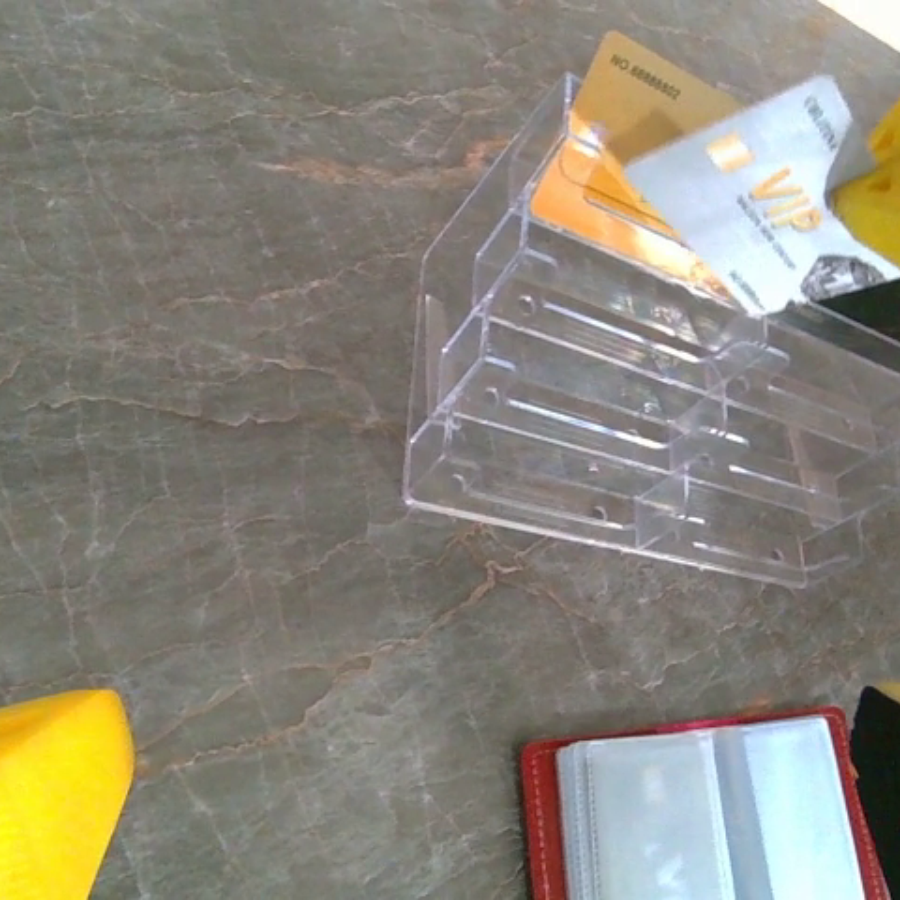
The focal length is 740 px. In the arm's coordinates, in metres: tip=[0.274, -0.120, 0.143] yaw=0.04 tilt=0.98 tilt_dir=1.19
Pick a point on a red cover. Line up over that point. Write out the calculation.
Red cover: at (542, 797)
Going straight down, the gripper lands at: (238, 751)
Offset right in the picture ≈ 0.094 m
Offset up in the picture ≈ -0.013 m
Picture right, in the arm's axes = (cos(yaw), sin(yaw)) = (cos(0.04), sin(0.04)) = (0.999, 0.040)
Picture up, in the arm's axes = (-sin(yaw), cos(yaw)) = (-0.040, 0.999)
Move = offset right × picture right + offset up × picture up = 0.094 × (0.999, 0.040) + (-0.013) × (-0.040, 0.999) = (0.094, -0.009) m
Target = tip + move = (0.274, -0.120) + (0.094, -0.009) = (0.368, -0.129) m
Length of the move = √(0.094² + (-0.009)²) = 0.094 m
Lined up before moving (within 0.02 m)? 0.094 ≥ 0.02, so no
